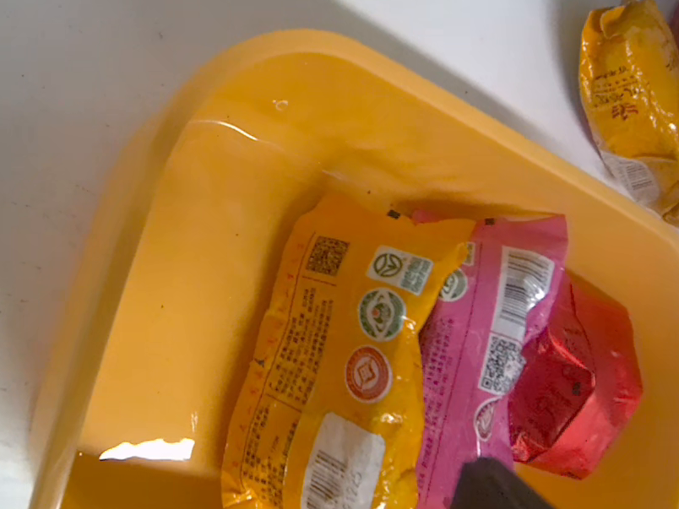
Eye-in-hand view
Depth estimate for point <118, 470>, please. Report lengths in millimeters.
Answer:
About 183 mm
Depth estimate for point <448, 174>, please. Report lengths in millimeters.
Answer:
About 209 mm
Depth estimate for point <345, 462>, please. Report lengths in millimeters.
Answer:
About 183 mm
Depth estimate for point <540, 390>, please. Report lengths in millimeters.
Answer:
About 246 mm
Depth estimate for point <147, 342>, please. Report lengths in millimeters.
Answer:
About 185 mm
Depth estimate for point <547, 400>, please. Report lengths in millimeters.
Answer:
About 245 mm
